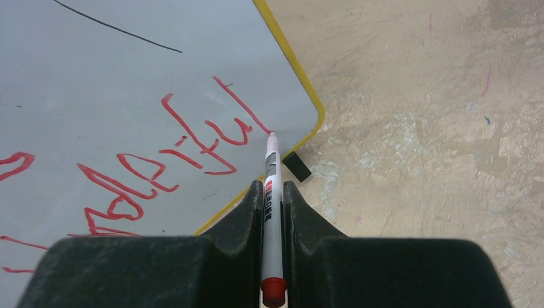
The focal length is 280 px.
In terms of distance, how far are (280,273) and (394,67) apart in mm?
228

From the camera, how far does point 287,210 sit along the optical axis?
0.122 m

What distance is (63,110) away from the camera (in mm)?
134

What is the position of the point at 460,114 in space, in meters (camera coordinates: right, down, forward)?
(0.154, -0.036, 0.232)

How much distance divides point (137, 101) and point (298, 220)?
0.109 metres

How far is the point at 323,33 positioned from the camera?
278 mm

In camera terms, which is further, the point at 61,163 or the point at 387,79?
the point at 387,79

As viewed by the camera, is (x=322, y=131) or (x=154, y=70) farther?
(x=322, y=131)

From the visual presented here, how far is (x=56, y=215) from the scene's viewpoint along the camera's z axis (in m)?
0.169

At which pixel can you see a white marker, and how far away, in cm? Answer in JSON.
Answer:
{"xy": [272, 163], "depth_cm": 17.5}

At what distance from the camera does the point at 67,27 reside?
0.114 meters

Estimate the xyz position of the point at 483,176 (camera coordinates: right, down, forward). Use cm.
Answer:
(16.4, 1.5, 21.9)

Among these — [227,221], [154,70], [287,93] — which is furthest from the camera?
[287,93]

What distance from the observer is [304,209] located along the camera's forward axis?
0.111 m

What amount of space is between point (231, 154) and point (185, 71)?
7.1 cm

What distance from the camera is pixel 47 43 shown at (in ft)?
0.377

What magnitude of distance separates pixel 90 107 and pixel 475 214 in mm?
270

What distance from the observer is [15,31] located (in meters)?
0.108
